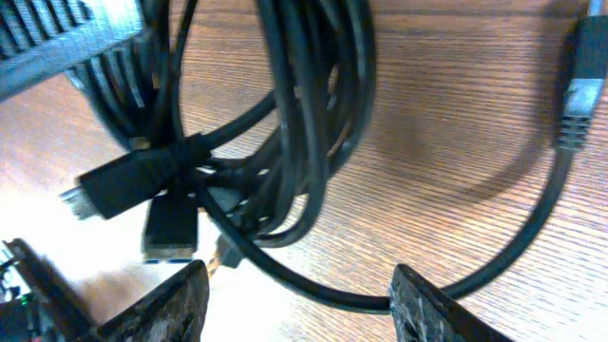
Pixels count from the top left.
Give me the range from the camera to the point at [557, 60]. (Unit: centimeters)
I'd say 11.9 cm.
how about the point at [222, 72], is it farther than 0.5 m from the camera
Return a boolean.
False
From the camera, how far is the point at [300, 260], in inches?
Roughly 7.4 in.
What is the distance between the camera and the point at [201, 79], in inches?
9.5 in or so.
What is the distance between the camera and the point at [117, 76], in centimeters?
That's 11.7 cm.
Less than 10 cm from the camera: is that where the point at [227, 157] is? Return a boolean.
False
